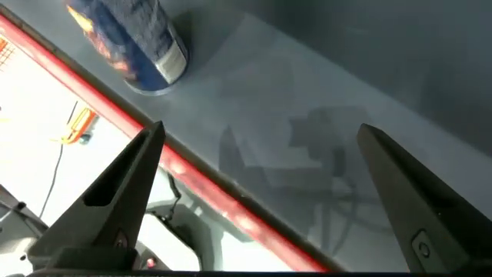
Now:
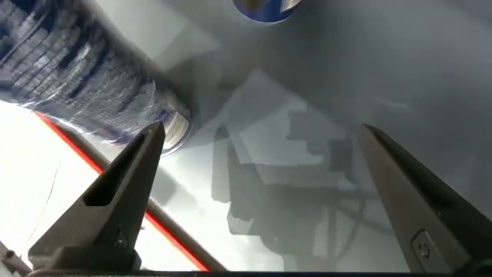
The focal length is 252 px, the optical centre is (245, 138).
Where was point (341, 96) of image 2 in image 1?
[318, 35]
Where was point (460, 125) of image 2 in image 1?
[421, 54]
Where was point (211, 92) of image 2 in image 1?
[205, 36]
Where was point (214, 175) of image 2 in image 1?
[209, 102]
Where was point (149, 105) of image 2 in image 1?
[153, 18]
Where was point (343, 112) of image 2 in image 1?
[320, 48]
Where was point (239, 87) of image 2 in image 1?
[229, 31]
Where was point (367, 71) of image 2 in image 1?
[341, 14]
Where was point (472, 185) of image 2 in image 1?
[431, 102]
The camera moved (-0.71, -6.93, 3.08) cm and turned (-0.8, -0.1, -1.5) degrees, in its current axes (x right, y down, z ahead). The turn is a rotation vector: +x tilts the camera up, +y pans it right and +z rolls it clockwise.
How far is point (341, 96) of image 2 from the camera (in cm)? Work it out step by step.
Match in image 1: (318, 35)
Lens distortion: small
Without the rotation = (318, 35) rotated by (0.8, 0.1, 1.5) degrees = (322, 33)
Parallax in y = 33 - 96 = -63 px
Pixels from centre = 33 - 138 = -105 px
Depth = (focal length * move down - pixels from centre * move ahead) / parallax = (252 * (-6.93) - (-105) * 3.08) / (-63) = (-1746.36 - (-323.4)) / (-63) = -1422.96 / (-63) = 22.6 cm
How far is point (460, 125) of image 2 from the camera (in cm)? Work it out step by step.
Match in image 1: (421, 54)
Lens distortion: small
Without the rotation = (421, 54) rotated by (0.8, 0.1, 1.5) degrees = (425, 55)
Parallax in y = 55 - 125 = -70 px
Pixels from centre = 55 - 138 = -83 px
Depth = (focal length * move down - pixels from centre * move ahead) / parallax = (252 * (-6.93) - (-83) * 3.08) / (-70) = (-1746.36 - (-255.64)) / (-70) = -1490.72 / (-70) = 21.3 cm
